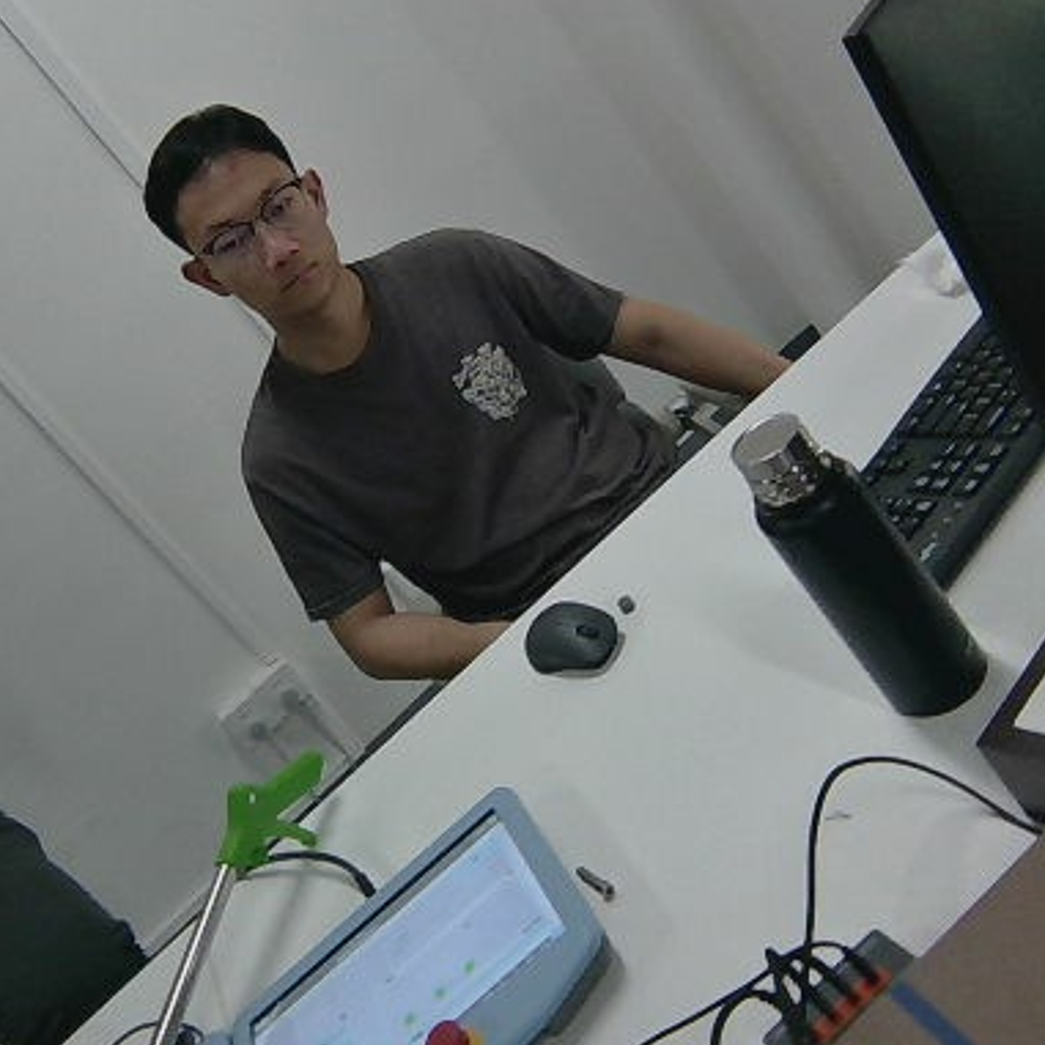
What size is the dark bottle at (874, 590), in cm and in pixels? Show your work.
Actual size ~ 23.0 cm
Edge pixels: (754, 428), (959, 703)
Size in the image = sqrt((959 - 754)**2 + (703 - 428)**2) = 343 px
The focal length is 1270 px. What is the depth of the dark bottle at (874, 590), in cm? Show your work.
Depth = focal length * actual size / size in the image = 1270 * 23.0 / 343 = 85.2 cm
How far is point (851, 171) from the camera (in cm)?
219.4
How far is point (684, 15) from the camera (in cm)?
217.7
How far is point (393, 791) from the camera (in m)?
1.179
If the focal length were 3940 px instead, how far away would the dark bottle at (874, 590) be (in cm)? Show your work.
Depth = focal length * actual size / size in the image = 3940 * 23.0 / 343 = 264.2 cm
